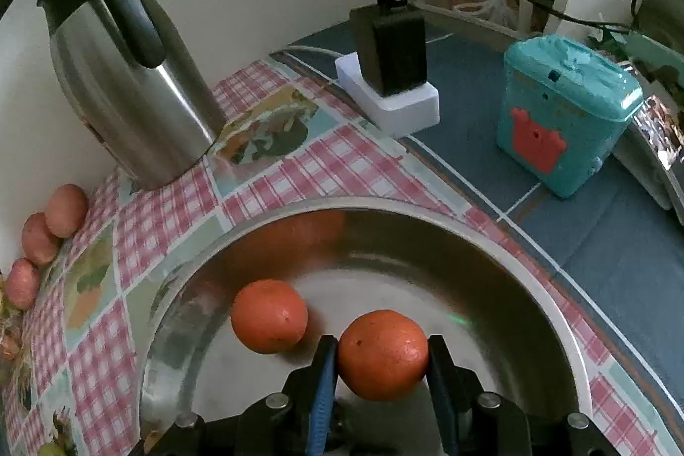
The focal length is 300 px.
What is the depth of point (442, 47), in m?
0.285
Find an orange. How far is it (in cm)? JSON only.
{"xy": [382, 354], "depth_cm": 10.2}
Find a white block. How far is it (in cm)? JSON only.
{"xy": [409, 111], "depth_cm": 20.0}
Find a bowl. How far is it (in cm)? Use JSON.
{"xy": [548, 304], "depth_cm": 11.5}
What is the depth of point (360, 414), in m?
0.139
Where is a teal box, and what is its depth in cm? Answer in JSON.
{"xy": [562, 109], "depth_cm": 12.4}
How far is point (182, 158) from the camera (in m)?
0.234
